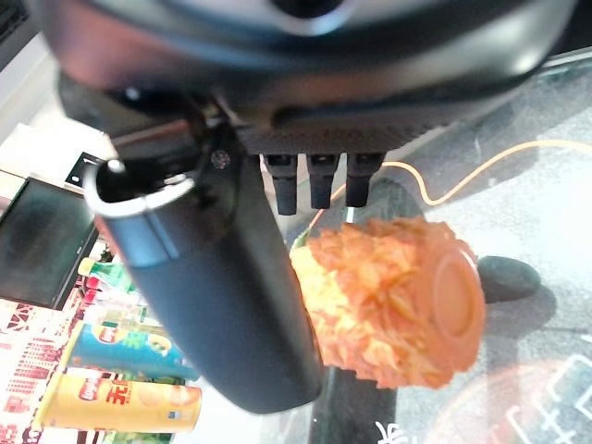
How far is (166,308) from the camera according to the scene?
6.1cm

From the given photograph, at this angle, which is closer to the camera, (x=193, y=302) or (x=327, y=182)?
(x=193, y=302)

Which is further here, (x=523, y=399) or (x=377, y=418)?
(x=377, y=418)

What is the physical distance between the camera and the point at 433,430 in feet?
0.597

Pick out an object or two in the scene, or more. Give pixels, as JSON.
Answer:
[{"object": "pineapple", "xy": [388, 297]}]

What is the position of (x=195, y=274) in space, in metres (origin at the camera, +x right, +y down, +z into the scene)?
(-0.020, 0.009, 0.057)

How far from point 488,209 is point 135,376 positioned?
466 mm

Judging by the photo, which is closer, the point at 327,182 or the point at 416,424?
the point at 327,182

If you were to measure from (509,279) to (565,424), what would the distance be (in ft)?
0.251

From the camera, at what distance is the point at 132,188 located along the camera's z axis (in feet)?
0.180

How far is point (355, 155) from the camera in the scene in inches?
4.26

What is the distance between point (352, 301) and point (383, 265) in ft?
0.070

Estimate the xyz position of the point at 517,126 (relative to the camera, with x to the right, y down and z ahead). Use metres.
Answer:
(0.163, -0.077, 0.202)

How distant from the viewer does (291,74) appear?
43mm

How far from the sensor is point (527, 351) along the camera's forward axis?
0.505 ft

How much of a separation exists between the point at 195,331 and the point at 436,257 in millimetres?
107

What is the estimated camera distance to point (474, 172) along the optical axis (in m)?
0.221

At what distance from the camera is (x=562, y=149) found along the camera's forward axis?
17.3cm
